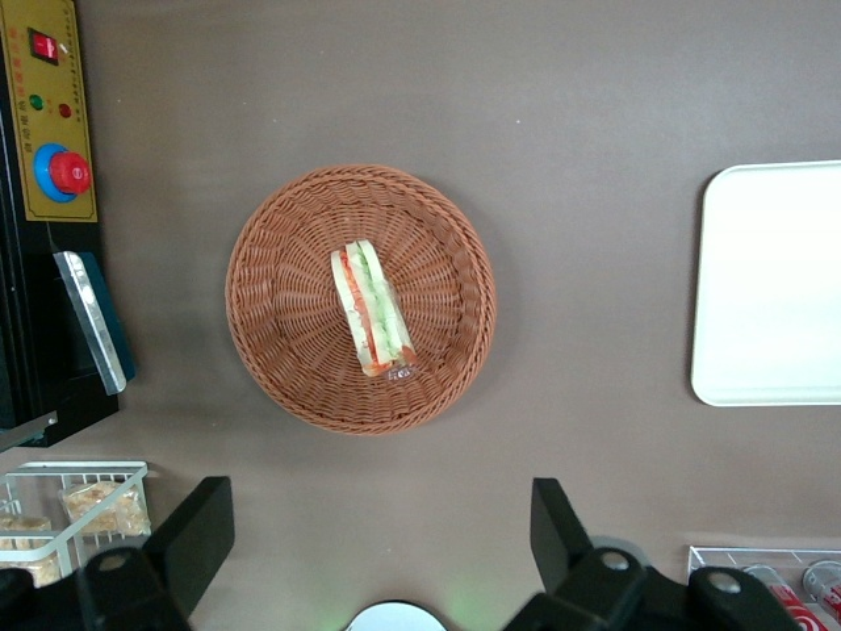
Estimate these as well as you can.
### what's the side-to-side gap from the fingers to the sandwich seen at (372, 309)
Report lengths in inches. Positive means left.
+1.6

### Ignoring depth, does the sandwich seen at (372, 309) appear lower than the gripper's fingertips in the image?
no

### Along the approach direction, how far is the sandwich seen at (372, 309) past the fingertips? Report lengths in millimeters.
377

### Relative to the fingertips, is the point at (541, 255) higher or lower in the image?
higher

